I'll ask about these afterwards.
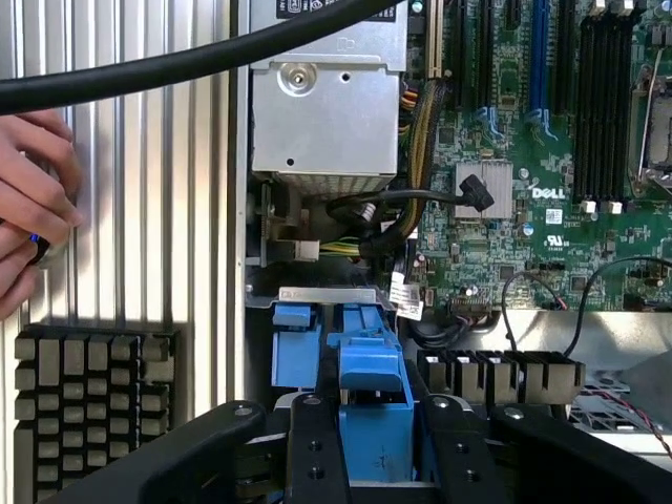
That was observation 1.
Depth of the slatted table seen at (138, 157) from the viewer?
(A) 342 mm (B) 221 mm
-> A
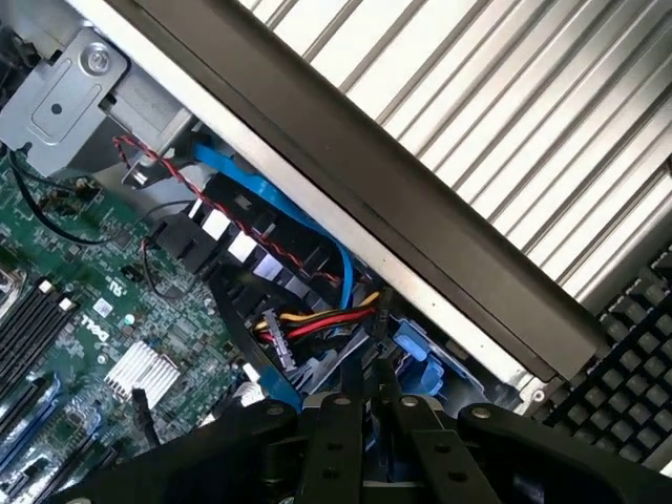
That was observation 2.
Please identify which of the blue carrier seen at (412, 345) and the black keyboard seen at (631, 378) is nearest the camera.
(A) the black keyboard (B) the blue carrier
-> B
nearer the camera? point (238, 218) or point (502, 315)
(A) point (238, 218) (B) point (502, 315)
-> B
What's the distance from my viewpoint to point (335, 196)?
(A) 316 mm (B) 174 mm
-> B
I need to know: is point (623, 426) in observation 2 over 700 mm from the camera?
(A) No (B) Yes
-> A
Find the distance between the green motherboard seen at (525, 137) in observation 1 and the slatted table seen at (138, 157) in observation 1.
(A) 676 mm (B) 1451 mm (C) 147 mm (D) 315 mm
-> D
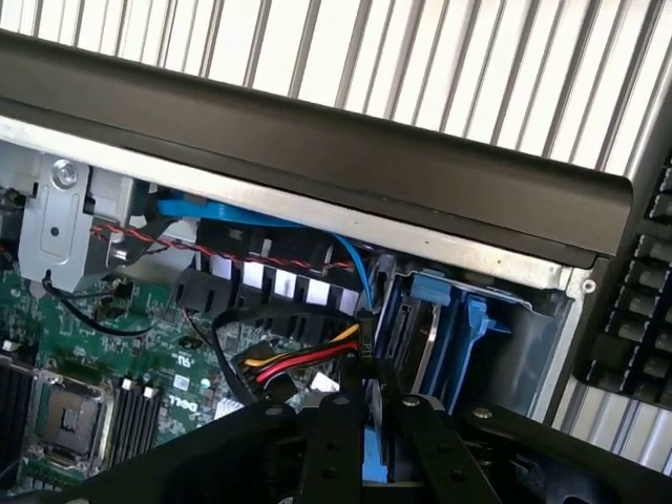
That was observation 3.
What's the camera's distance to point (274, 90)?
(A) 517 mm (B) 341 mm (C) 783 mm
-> B
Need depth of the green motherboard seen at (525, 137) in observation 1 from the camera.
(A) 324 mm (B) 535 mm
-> A
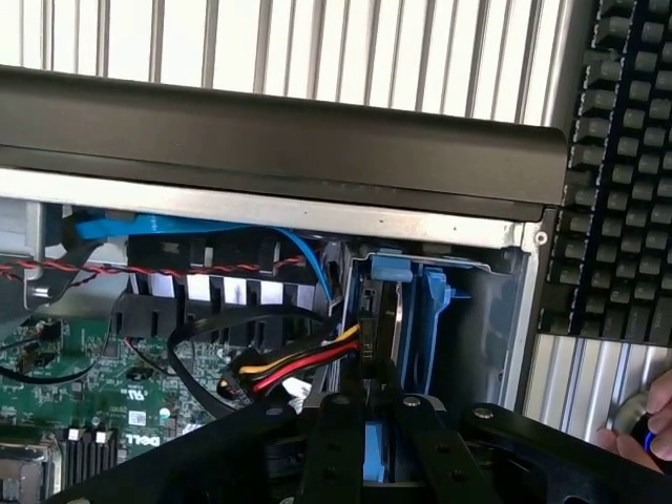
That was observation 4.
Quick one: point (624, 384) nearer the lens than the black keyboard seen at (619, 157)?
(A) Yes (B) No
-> B
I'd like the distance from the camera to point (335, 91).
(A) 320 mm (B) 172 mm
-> A
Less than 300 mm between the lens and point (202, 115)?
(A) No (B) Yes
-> B
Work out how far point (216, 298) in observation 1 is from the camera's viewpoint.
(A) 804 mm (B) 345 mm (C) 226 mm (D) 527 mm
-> B
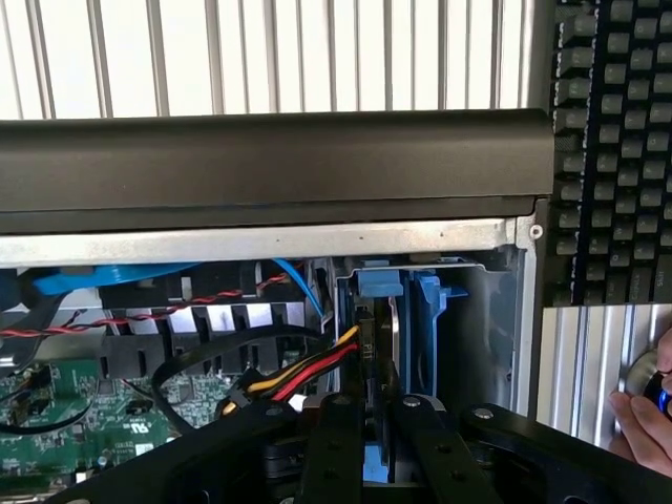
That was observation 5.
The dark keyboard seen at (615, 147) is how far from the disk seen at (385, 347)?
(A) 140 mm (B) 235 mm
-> B
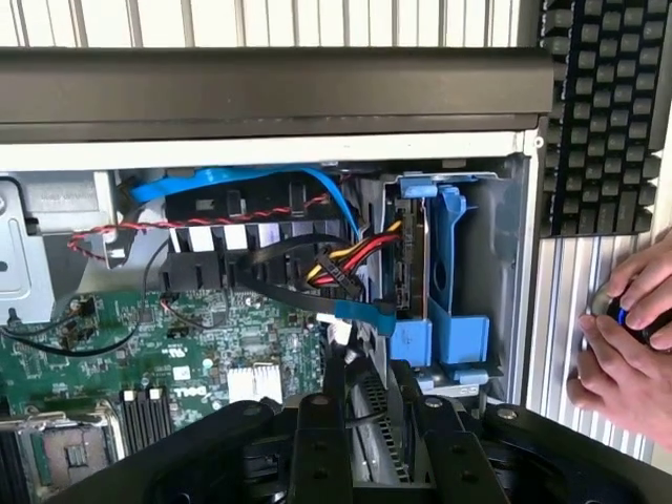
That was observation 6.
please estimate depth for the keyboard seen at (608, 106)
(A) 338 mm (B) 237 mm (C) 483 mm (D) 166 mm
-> A
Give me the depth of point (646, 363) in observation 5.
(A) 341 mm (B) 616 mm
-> A
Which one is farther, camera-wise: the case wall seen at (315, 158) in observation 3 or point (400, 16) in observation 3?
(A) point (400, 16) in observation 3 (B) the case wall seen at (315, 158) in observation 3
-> A
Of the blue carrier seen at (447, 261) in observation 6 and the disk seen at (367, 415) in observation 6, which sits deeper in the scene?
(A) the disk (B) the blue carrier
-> A
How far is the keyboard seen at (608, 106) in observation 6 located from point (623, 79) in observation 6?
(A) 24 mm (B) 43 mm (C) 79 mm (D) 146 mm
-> A
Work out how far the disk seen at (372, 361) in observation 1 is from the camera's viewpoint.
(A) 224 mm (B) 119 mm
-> B
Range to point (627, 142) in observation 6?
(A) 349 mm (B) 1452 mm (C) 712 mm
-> A
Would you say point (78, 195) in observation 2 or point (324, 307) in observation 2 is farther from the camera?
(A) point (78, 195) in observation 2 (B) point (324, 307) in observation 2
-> A
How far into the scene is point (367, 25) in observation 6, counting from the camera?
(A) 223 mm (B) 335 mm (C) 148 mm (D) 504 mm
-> B
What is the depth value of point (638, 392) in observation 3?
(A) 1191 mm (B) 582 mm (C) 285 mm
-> C
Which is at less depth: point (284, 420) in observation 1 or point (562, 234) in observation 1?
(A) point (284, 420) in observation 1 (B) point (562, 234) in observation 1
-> A
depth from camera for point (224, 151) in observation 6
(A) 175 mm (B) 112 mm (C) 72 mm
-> A
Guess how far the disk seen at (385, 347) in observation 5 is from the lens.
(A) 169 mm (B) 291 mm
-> A
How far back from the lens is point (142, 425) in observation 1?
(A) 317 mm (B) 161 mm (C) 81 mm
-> A
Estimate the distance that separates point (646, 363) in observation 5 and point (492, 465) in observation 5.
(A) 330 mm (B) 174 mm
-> A
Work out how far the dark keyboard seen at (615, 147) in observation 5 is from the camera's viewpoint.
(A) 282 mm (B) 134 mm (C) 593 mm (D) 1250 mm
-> A
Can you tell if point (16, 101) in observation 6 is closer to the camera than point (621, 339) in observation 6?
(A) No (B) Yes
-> B
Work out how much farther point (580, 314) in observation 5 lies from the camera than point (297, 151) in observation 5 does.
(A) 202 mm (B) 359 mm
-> A
